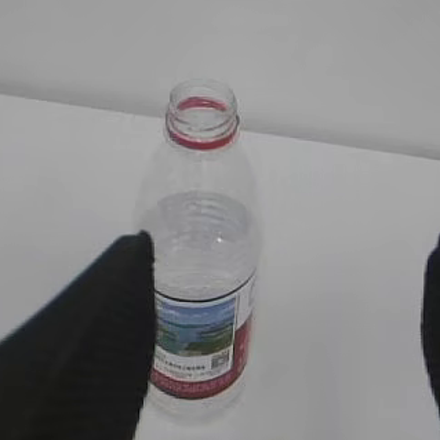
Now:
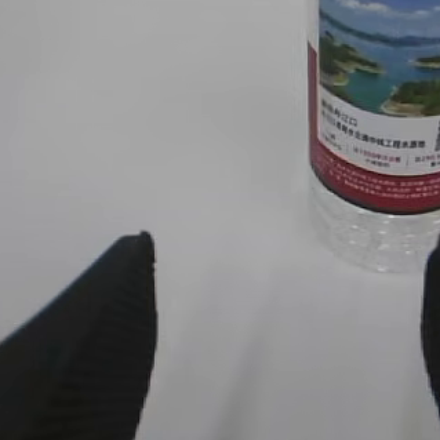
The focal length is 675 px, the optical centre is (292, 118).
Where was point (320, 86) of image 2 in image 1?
hidden
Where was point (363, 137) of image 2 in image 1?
[173, 365]
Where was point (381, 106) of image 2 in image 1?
[179, 352]
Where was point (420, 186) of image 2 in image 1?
[204, 385]
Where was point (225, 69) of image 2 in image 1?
[84, 260]
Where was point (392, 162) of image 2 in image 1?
[187, 376]
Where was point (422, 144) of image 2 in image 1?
[203, 367]
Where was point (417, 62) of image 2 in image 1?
[196, 334]
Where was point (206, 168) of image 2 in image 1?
hidden
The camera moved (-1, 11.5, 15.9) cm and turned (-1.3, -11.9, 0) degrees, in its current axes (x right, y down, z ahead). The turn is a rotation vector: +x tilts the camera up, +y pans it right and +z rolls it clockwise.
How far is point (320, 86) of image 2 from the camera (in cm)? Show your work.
In image 1: hidden, so can't triangulate
Depth by eye ~ 20.8 cm
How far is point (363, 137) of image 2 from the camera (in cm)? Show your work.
In image 1: (173, 365)
Lens distortion: small
With the camera's turn undone = (173, 365) rotated by (1.3, 11.9, 0) degrees = (315, 344)
Disparity in y = 344 - 137 = 207 px
Pixels from centre = 344 - 118 = 226 px
Depth = (focal length * move down - pixels from centre * move ahead) / disparity = (675 * 11.5 - 226 * 15.9) / 207 = (7762.5 - 3593.4) / 207 = 4169.1 / 207 = 20.1 cm
